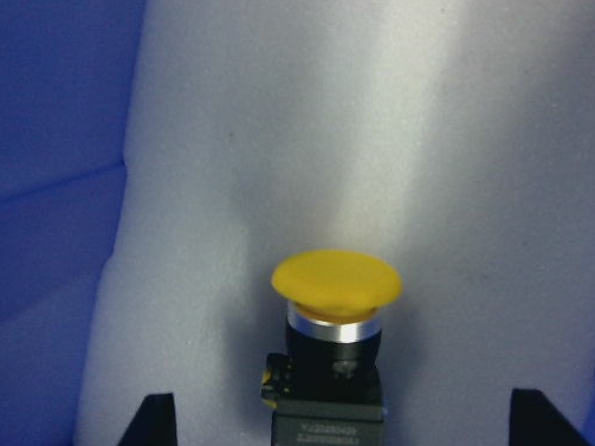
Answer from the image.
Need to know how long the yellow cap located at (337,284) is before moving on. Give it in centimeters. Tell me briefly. A ruler laid along the yellow cap located at (337,284) would read about 4.1 centimeters.
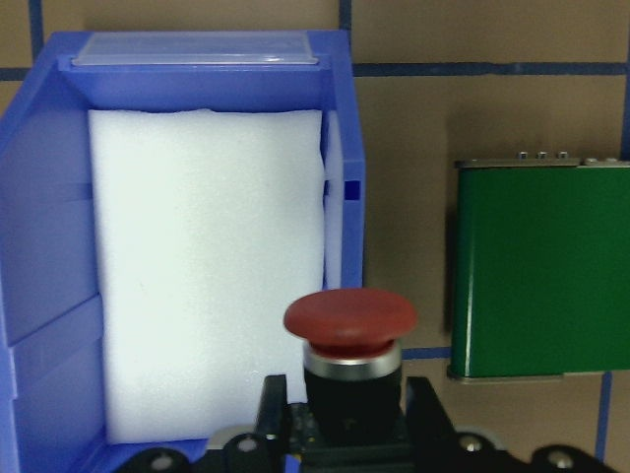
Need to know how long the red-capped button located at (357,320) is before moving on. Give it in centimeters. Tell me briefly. A ruler laid along the red-capped button located at (357,320) would read about 3.7 centimeters.
